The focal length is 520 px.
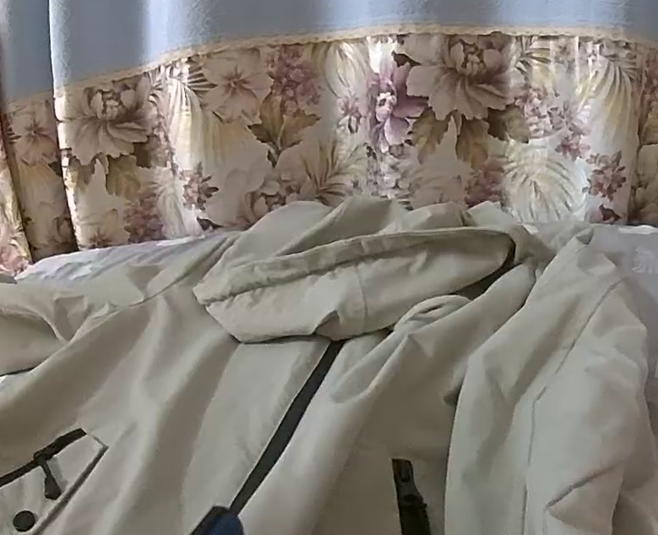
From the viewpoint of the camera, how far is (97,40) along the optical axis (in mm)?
670

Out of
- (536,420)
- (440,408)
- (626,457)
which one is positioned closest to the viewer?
(626,457)

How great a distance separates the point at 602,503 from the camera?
0.129 metres

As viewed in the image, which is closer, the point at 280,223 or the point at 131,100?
the point at 280,223

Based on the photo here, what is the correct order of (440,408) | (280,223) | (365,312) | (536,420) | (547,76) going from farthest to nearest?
(547,76) > (280,223) > (365,312) > (440,408) > (536,420)

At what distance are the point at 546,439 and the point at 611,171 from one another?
0.502 metres

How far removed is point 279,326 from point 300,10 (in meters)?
0.472

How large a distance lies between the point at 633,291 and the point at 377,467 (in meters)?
0.299

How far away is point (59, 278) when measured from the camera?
64.5cm

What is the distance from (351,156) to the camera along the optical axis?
722 millimetres

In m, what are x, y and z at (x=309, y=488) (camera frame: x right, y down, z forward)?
(-0.010, 0.080, 0.179)

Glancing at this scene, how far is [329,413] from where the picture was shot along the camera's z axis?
0.214 meters

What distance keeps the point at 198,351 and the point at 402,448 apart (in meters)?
0.188

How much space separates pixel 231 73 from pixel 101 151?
24.7 centimetres

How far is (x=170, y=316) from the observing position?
0.418m

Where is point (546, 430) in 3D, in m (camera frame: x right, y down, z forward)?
(0.090, 0.068, 0.196)

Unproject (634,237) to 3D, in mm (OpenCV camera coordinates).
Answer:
(335, -43, 508)

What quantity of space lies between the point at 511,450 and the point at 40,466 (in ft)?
0.912

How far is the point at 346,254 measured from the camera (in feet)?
1.298

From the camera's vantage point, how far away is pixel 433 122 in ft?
2.082

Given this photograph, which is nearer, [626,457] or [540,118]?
[626,457]

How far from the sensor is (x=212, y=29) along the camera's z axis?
610 millimetres

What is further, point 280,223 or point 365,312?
point 280,223
